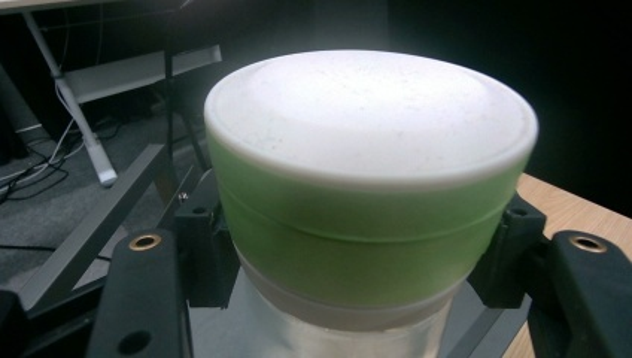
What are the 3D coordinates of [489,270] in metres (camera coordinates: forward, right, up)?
(0.082, 0.044, -0.023)

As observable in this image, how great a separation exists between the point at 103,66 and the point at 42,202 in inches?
27.85

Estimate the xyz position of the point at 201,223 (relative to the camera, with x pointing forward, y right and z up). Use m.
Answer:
(0.078, -0.027, -0.010)

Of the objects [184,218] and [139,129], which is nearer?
[184,218]

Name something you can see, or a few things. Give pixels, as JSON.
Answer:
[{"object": "green band", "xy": [370, 179]}]

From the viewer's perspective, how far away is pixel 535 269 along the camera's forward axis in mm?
74

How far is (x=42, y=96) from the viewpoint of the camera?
1584 mm

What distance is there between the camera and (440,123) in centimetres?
6.1

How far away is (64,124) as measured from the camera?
168.6 cm

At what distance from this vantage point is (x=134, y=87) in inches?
67.76

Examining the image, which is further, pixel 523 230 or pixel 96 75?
pixel 96 75

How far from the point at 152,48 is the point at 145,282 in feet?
6.844

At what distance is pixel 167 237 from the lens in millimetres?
74

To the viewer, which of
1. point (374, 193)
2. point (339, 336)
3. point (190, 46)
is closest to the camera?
point (374, 193)

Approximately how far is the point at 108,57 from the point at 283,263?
6.735ft

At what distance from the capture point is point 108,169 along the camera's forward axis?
4.905 feet

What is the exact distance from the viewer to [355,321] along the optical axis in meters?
0.068

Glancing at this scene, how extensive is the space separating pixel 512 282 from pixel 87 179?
5.888ft
